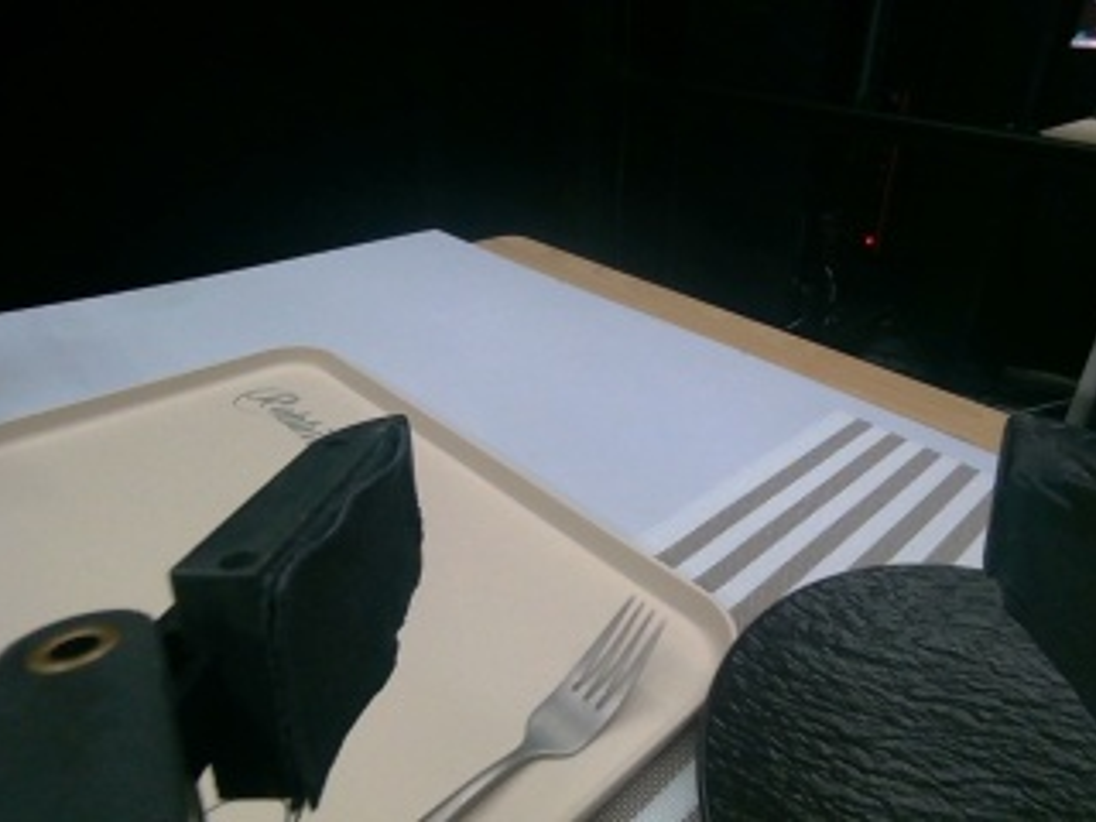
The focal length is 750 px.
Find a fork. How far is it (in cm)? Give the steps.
Position in the image: (580, 707)
Opposite edges: (532, 712), (575, 752)
Span in pixels = √((575 − 532)² + (752 − 712)²) = 59 px
Real span ≈ 2.2 cm
Depth = focal length × real span ÷ span in pixels = 750 × 2.2 ÷ 59 = 28.0 cm
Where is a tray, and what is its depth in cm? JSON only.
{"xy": [70, 498], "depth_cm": 35.6}
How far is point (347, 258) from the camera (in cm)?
68.2
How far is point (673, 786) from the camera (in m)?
0.247
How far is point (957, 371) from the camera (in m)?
1.813
